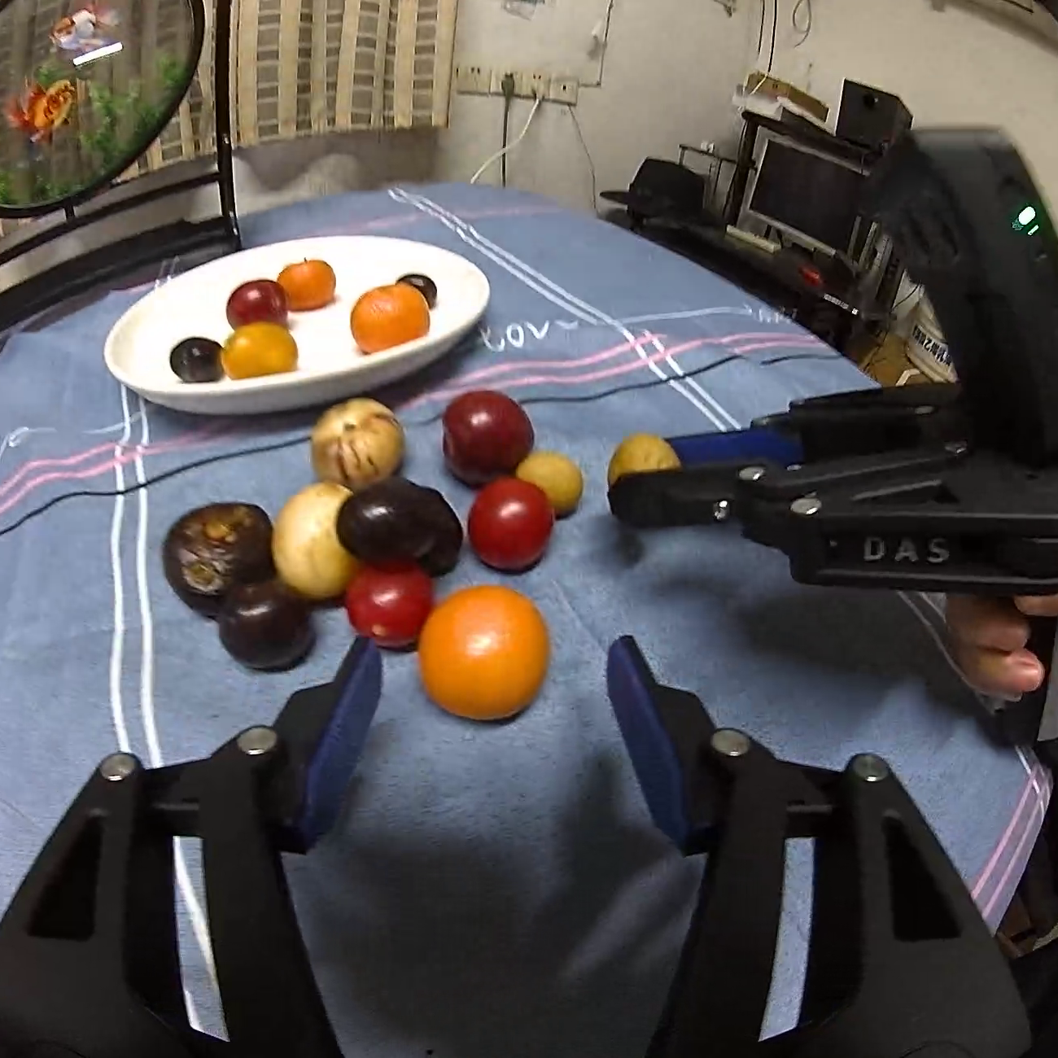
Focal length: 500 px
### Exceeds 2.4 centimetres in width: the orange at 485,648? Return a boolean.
True

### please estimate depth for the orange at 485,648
Estimated at 12.5 centimetres.

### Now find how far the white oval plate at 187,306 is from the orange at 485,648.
It comes to 34.4 centimetres.

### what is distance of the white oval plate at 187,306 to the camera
Somewhere near 30.0 centimetres.

